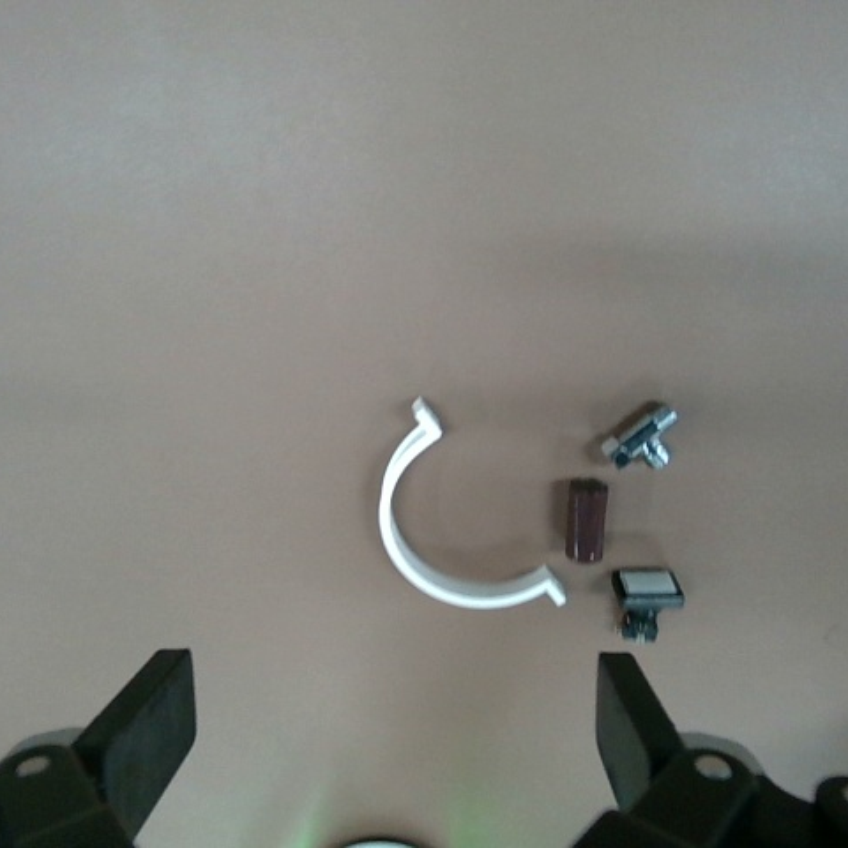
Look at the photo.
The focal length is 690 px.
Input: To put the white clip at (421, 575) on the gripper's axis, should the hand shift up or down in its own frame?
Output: down
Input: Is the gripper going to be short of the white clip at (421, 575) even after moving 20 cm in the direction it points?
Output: yes
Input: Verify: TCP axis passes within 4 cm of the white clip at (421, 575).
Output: no
